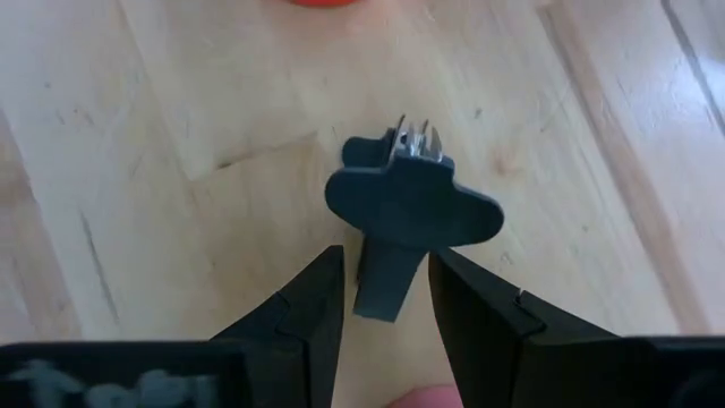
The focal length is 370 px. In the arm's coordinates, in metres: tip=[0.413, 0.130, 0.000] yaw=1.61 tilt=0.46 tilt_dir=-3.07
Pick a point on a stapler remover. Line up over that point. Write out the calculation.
Stapler remover: at (410, 212)
Going straight down, the gripper lands at: (396, 266)
Error right in the image ≈ 0.002 m
Error up in the image ≈ 0.014 m
Image right, in the arm's axes = (cos(yaw), sin(yaw)) = (cos(1.61), sin(1.61)) = (-0.039, 0.999)
Image up, in the arm's axes = (-sin(yaw), cos(yaw)) = (-0.999, -0.039)
Move = error right × image right + error up × image up = 0.002 × (-0.039, 0.999) + 0.014 × (-0.999, -0.039) = (-0.014, 0.001) m
Goal = tip + move = (0.413, 0.130) + (-0.014, 0.001) = (0.399, 0.131) m
Distance to move = √((-0.014)² + 0.001²) = 0.014 m
Lined up already (within 0.02 m)? 0.014 < 0.02, so yes
